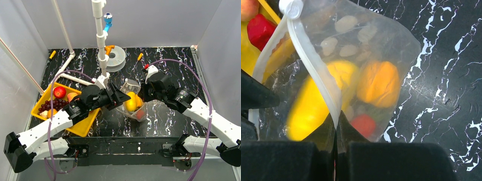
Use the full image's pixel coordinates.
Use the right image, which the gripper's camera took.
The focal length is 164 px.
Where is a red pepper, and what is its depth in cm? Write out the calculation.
Pixel: (260, 30)
Edge pixels: (250, 43), (267, 19)
Apparent span = √((267 - 250)² + (43 - 19)²) = 29 px
Physical span ≈ 6.7 cm
Depth = focal length × physical span / apparent span = 164 × 6.7 / 29 = 37.9 cm
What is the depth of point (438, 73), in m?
0.329
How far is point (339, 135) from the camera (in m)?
0.090
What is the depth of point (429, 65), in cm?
33.4
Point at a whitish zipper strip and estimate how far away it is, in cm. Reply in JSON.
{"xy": [310, 64], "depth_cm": 11.7}
